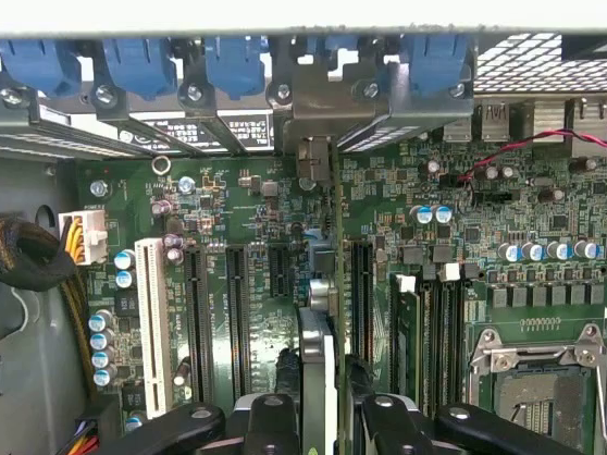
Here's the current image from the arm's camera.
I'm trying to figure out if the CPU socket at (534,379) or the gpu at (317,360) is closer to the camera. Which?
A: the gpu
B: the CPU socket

A

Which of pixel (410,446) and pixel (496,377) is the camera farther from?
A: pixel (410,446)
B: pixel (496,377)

B

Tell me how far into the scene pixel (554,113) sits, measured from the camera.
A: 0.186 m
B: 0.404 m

A

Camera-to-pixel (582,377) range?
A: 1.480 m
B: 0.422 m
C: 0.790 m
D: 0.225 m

D

